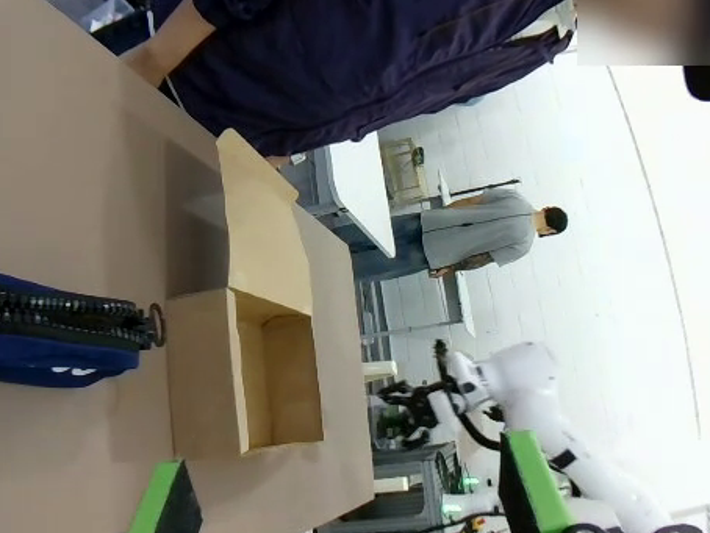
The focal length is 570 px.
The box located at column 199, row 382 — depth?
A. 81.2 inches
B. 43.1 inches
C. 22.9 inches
C. 22.9 inches
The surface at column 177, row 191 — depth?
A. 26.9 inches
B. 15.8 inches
A. 26.9 inches
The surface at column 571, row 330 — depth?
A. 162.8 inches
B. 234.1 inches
A. 162.8 inches
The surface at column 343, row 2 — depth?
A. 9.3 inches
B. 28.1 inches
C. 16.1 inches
B. 28.1 inches
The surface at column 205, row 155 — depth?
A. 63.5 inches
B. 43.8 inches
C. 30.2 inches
C. 30.2 inches
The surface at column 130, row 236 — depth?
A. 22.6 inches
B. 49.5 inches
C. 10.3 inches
A. 22.6 inches
